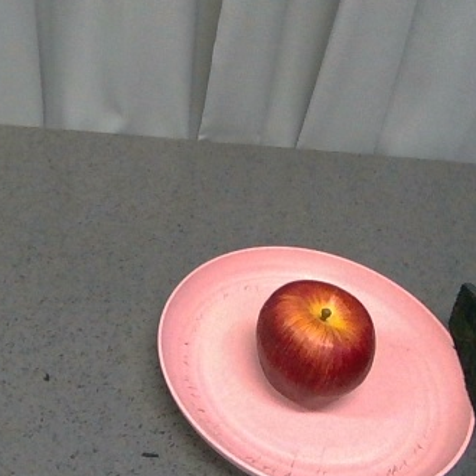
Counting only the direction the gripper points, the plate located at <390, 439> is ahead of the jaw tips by 17 cm.
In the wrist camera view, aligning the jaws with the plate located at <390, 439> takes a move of 15 cm right and 27 cm down.
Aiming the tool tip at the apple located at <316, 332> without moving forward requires 10 cm right and 20 cm down.
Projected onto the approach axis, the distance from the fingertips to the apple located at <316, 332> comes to 20 cm.
